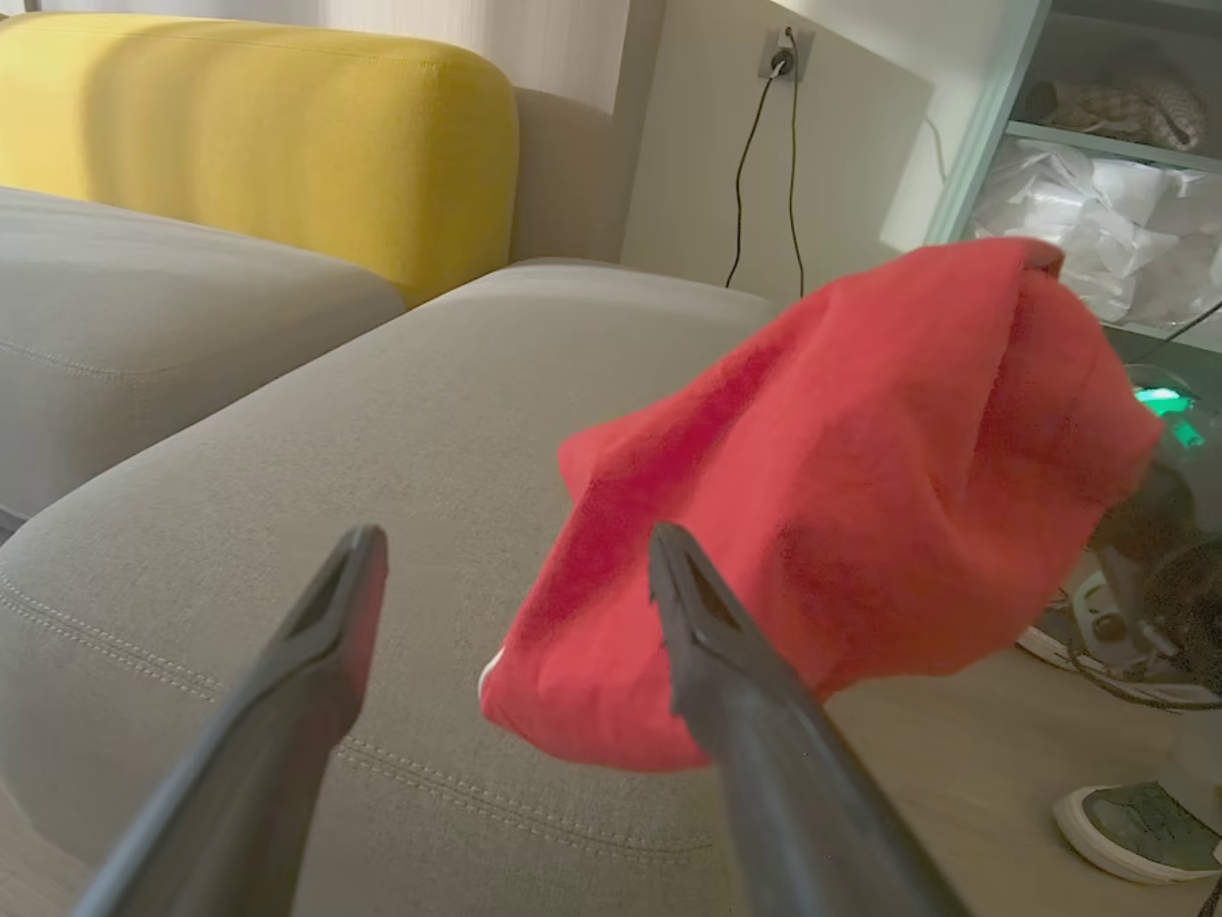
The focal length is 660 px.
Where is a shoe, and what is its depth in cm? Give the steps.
Position in the image: (1140, 828)
Endpoints: (1066, 841), (1208, 827)
Span in the image = √((1208 − 1066)² + (841 − 827)²) = 143 px
Real span ≈ 14.9 cm
Distance = focal length × real span / span in the image = 660 × 14.9 / 143 = 68.8 cm
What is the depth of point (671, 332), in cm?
85.6
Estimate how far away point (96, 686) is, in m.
0.38
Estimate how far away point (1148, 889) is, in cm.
65.4
